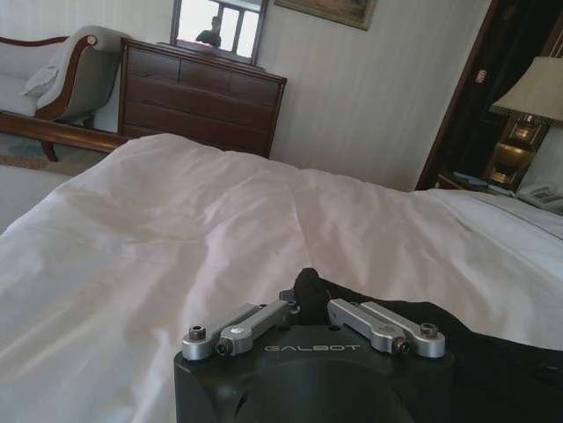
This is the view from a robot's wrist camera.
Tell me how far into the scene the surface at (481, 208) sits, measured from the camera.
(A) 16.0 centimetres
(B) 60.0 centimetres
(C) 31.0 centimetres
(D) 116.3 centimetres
D
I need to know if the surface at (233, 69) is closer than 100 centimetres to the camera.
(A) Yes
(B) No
B
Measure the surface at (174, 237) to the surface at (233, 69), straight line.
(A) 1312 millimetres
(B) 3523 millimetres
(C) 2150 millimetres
C
